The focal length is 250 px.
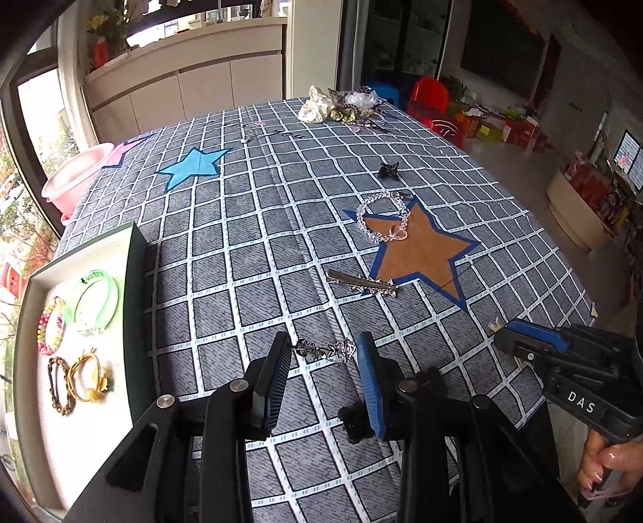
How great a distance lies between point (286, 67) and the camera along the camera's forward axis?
1.029 metres

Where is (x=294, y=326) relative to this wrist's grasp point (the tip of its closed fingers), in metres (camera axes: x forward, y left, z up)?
(0.056, 0.023, -0.004)

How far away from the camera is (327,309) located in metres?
0.196

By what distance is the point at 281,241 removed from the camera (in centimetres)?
23.2

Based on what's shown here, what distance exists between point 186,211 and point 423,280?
0.894ft

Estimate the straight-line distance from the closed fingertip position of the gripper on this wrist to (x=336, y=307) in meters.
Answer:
0.067

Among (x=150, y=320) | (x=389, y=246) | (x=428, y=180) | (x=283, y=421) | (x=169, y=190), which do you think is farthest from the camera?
(x=428, y=180)

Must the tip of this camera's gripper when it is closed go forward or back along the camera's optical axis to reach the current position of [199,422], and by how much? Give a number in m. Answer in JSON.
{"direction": "back", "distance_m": 0.067}

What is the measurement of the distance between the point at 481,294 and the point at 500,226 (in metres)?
0.138

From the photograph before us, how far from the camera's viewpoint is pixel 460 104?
1.759m

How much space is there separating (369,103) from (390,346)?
514mm

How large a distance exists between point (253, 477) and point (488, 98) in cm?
361.1

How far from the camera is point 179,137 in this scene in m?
0.390

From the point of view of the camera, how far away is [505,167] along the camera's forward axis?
1.681 metres

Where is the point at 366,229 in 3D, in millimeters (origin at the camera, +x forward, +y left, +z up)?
(246, -42, 47)

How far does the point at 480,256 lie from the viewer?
24.0 centimetres

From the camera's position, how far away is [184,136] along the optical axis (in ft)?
1.291

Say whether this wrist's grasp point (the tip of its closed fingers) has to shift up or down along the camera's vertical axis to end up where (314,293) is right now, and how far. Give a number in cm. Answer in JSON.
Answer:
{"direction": "up", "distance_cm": 2.0}

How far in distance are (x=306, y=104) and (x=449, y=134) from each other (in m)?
1.381

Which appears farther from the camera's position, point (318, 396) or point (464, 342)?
point (464, 342)

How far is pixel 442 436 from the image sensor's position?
53 millimetres

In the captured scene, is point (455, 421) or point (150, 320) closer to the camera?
point (455, 421)

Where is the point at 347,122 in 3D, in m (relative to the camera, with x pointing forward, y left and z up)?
(0.432, -0.046, 0.307)

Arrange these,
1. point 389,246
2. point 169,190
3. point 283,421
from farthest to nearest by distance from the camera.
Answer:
point 169,190, point 389,246, point 283,421

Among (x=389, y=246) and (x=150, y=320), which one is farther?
(x=389, y=246)

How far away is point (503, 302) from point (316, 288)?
0.194m

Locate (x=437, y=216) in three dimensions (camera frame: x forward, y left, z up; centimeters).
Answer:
(27.3, -13.7, 7.2)
